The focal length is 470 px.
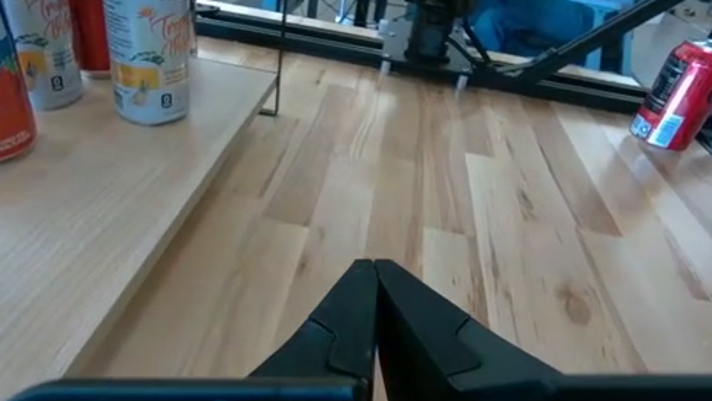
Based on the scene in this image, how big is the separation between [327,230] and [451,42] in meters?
0.42

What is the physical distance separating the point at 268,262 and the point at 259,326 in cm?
5.5

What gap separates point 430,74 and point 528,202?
290mm

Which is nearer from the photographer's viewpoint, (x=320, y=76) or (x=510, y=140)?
(x=510, y=140)

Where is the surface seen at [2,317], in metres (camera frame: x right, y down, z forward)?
(-0.158, 0.052, 0.201)

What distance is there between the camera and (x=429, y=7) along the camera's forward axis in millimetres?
626

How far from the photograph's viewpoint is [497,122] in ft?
1.91

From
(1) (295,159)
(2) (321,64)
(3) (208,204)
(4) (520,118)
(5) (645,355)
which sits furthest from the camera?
(2) (321,64)

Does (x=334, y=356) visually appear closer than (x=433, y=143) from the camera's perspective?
Yes

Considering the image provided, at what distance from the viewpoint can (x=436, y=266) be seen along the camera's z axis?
0.35 m

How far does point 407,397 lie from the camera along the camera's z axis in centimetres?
7.7

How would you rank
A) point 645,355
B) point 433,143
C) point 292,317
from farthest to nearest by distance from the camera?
point 433,143 → point 645,355 → point 292,317

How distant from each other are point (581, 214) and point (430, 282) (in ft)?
0.64

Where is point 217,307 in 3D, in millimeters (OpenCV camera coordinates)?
(-84, 65, 282)

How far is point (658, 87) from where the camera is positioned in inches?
22.34

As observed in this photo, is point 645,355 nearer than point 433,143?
Yes

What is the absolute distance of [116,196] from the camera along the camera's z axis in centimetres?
28.2

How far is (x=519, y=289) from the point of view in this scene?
34.2 centimetres

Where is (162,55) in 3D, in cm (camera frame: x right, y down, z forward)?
(-13.5, -10.1, 32.0)

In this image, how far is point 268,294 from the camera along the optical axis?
0.30 meters

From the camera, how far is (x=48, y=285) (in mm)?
219

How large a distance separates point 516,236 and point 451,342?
1.146 ft

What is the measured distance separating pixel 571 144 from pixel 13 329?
0.56 metres
